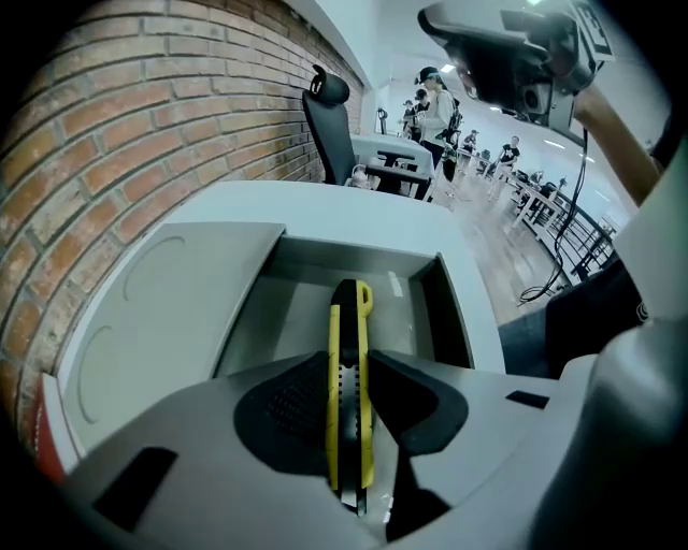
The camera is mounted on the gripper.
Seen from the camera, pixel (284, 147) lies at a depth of 58.1 centimeters.
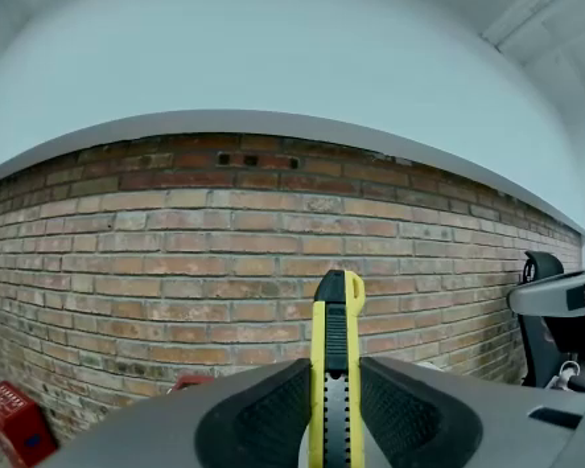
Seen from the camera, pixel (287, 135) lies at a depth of 51.8 centimeters.
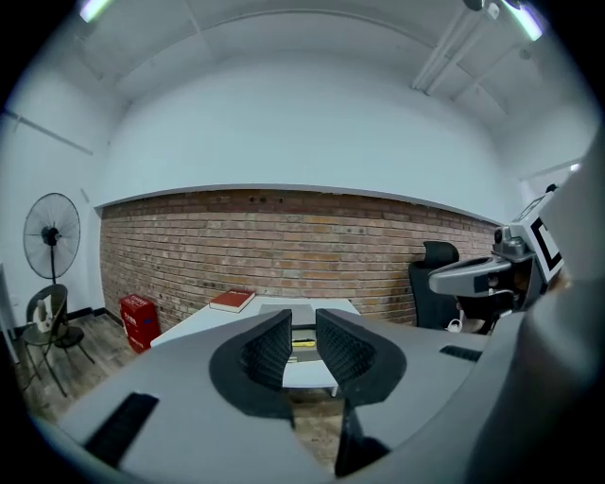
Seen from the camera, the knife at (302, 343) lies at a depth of 41.1 centimeters.
